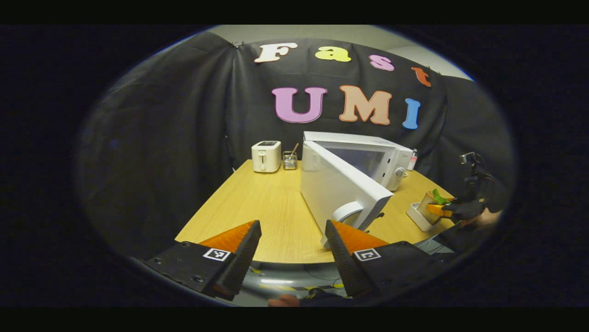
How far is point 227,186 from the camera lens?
0.616 meters

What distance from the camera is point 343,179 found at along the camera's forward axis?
247 millimetres

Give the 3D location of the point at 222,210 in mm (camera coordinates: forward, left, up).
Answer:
(455, 254, -165)

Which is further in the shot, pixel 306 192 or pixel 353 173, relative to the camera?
pixel 306 192

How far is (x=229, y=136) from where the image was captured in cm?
86.1

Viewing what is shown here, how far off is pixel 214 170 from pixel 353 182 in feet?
2.726

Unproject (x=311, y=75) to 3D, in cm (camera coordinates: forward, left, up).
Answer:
(68.9, -9.7, 61.6)

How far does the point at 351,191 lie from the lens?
223 mm

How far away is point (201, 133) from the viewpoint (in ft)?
2.179

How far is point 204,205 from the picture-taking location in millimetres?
470

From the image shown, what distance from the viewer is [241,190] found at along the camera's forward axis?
0.598m

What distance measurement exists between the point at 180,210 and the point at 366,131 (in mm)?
1208

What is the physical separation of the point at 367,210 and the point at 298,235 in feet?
0.826

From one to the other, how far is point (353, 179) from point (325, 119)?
69.7 cm

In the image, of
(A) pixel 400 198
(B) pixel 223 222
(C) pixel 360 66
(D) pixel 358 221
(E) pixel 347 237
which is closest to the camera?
(E) pixel 347 237

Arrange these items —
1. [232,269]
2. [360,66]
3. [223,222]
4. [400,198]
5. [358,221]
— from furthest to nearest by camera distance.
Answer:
1. [360,66]
2. [400,198]
3. [223,222]
4. [358,221]
5. [232,269]

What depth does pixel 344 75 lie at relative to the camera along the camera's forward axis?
0.674 meters

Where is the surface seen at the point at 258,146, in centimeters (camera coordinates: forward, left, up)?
(72.2, 18.2, 13.3)

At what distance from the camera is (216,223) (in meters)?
0.389

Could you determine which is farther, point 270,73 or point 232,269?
point 270,73

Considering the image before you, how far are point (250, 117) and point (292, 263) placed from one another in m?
0.854

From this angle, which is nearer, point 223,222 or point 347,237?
point 347,237

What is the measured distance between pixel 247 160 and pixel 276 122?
1.143 ft
